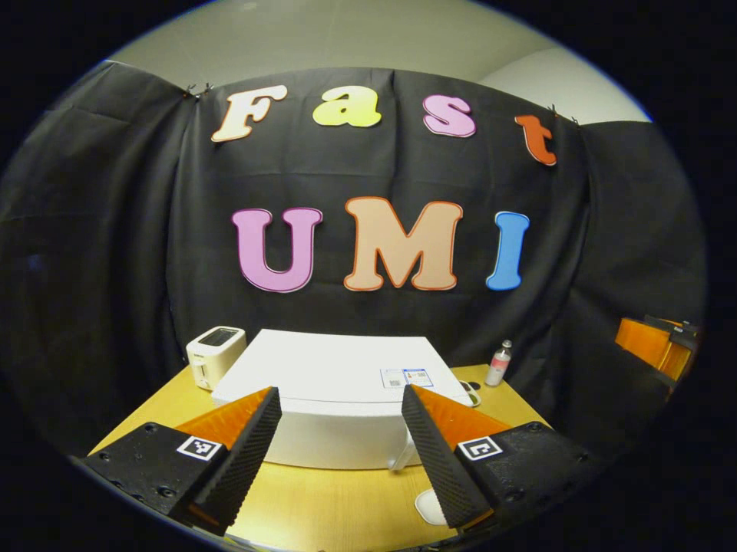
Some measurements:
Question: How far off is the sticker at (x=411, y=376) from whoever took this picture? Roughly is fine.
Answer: Close to 37 centimeters.

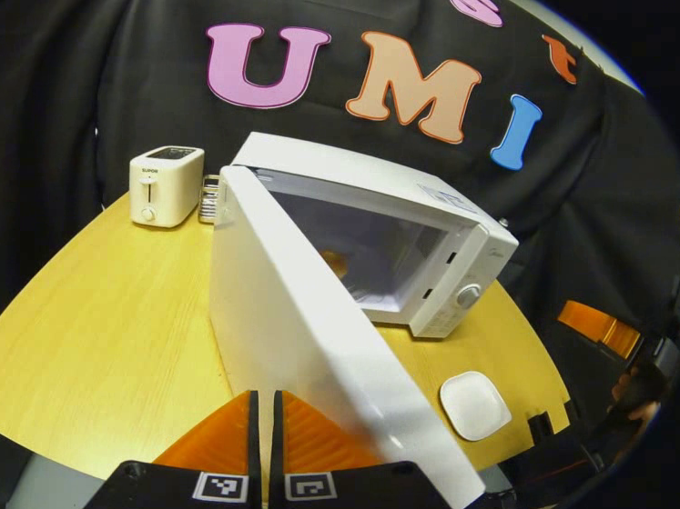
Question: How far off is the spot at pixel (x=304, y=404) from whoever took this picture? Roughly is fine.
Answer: Close to 12 centimeters.

